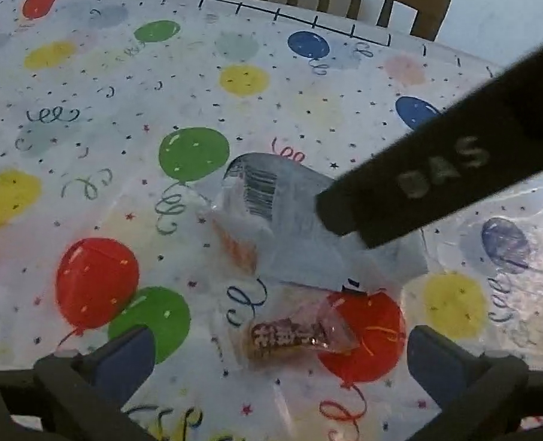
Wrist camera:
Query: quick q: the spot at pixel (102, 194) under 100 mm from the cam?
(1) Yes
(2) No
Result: 2
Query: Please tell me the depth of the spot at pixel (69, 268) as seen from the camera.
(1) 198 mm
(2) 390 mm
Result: 1
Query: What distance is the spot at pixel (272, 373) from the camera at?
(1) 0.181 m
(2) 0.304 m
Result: 1
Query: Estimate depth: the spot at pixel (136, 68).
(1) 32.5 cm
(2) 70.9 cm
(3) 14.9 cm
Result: 1
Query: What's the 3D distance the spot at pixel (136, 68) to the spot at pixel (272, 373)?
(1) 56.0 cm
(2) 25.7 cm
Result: 2
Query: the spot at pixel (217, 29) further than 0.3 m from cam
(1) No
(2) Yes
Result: 2
